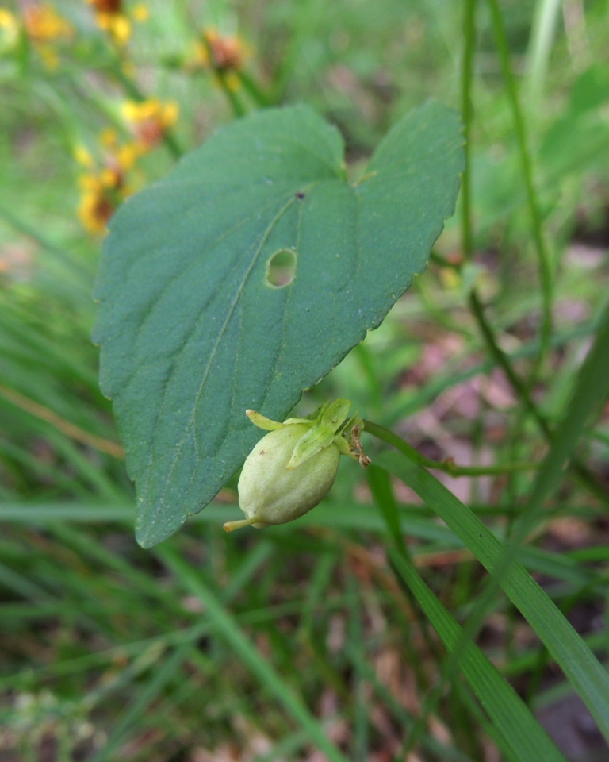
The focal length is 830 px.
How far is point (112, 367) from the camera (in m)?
0.072
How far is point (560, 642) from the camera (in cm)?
6.1
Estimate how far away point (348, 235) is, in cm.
7.3
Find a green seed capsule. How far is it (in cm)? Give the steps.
Location: (294, 464)
Opposite edges: (227, 531), (350, 406)
Apparent size = sqrt((350 - 227)^2 + (531 - 406)^2) = 175 px
Physical size: about 1.4 cm
Depth = focal length * physical size / apparent size = 830 * 1.4 / 175 = 6.6 cm
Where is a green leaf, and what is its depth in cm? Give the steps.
Location: (224, 294)
Opposite edges: (126, 452), (430, 103)
Apparent size = sqrt((430 - 126)^2 + (452 - 103)^2) = 463 px
Physical size: about 4.0 cm
Depth = focal length * physical size / apparent size = 830 * 4.0 / 463 = 7.2 cm
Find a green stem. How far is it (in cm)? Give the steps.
Location: (440, 463)
Opposite edges: (364, 429), (534, 468)
Apparent size = sqrt((534 - 364)^2 + (468 - 429)^2) = 174 px
Physical size: about 1.5 cm
Depth = focal length * physical size / apparent size = 830 * 1.5 / 174 = 7.2 cm
